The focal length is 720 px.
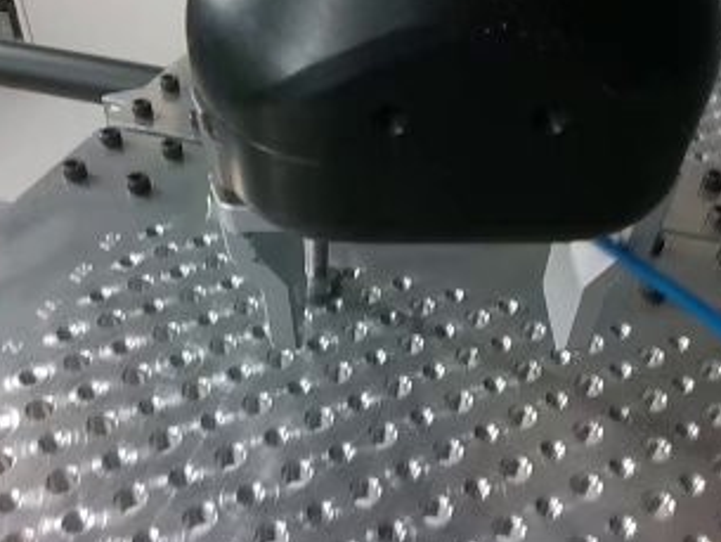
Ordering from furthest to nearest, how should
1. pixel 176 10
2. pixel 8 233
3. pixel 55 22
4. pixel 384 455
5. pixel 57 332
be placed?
pixel 55 22 → pixel 176 10 → pixel 8 233 → pixel 57 332 → pixel 384 455

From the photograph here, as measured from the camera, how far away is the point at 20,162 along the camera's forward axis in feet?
5.191

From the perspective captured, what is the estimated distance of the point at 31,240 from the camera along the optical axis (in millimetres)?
278

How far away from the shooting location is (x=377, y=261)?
27.9 centimetres

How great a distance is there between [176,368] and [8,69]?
32.9cm

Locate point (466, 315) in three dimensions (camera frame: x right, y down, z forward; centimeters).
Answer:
(3.8, 1.6, 25.7)

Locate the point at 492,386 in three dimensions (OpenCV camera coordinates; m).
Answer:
(0.043, 0.038, 0.231)

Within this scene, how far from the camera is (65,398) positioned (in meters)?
0.220

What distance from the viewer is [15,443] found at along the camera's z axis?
0.679ft

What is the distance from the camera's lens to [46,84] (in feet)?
1.528

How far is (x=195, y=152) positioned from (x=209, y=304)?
10.5 centimetres

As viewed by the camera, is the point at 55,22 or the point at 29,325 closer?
the point at 29,325

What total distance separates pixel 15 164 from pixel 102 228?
1.457 metres

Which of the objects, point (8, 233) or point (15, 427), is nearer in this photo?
point (15, 427)

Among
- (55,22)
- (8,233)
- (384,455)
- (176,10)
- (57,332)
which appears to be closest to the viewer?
(384,455)

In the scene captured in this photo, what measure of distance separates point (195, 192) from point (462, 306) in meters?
0.126

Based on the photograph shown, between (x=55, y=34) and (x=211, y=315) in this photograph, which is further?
(x=55, y=34)

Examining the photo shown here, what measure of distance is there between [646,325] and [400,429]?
0.103 metres

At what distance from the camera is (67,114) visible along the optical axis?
175.0 cm

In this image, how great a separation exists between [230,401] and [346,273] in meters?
0.073

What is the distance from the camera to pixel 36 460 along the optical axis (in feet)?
0.666

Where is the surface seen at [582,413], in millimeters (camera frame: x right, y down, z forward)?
(70, 45, 225)

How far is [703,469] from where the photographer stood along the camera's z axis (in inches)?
8.30
